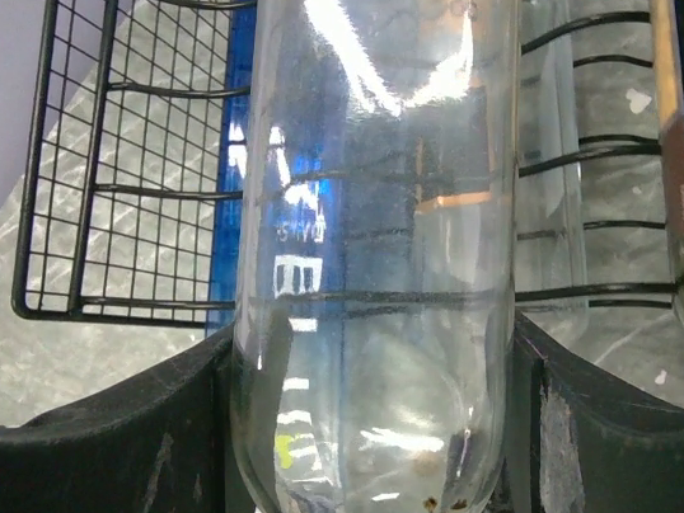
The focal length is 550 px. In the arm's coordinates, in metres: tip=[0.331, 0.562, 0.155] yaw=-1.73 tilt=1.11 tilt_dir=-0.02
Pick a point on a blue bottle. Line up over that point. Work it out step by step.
Blue bottle: at (226, 169)
Spot straight below the gripper: (389, 321)
Error right in the picture ≈ -0.094 m
Error up in the picture ≈ 0.075 m
Picture right, in the arm's axes = (cos(yaw), sin(yaw)) = (cos(-1.73), sin(-1.73)) = (-0.159, -0.987)
Picture up, in the arm's axes = (-sin(yaw), cos(yaw)) = (0.987, -0.159)
Move = error right * picture right + error up * picture up = -0.094 * (-0.159, -0.987) + 0.075 * (0.987, -0.159) = (0.089, 0.081) m
Target = tip + move = (0.331, 0.562) + (0.089, 0.081) = (0.420, 0.643) m
Distance to move = sqrt(0.089^2 + 0.081^2) = 0.120 m
Lined up already (within 0.02 m)? 0.120 >= 0.02, so no
